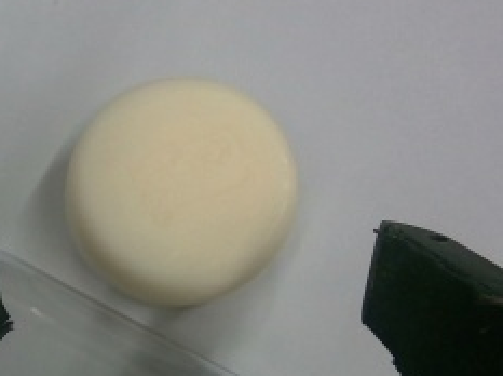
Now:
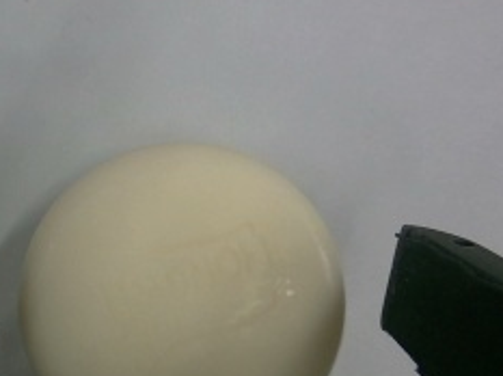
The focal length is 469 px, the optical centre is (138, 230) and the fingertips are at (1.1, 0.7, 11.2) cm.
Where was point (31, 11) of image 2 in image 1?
[58, 13]
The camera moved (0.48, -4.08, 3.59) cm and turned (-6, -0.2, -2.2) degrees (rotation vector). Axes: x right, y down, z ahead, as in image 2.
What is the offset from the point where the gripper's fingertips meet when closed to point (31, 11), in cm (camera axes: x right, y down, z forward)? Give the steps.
Same point in image 1: (58, 13)
Lens distortion: small
Without the rotation = (58, 13) rotated by (6, 0.2, 2.2) degrees = (65, -53)
Shift in y = -53 − 11 = -64 px
Pixels from centre = -53 − 230 = -283 px
Depth = (focal length × move down − pixels from centre × move ahead) ÷ shift = (469 × (-4.08) − (-283) × 3.59) ÷ (-64) = (-1913.52 − (-1015.97)) ÷ (-64) = -897.55 ÷ (-64) = 14.0 cm
Right of the camera = (x − centre x) × depth ÷ focal length = (31 − 138) × 14.0 ÷ 469 = -3.2 cm
Down from the camera = (y − centre y) × depth ÷ focal length = (11 − 230) × 14.0 ÷ 469 = -6.5 cm
Offset = (right, down, depth) − fingertips = (-3.2, -6.5, 14.0) − (1.1, 0.7, 11.2) = (-4.3, -7.2, 2.8) cm
Between the fingers? no
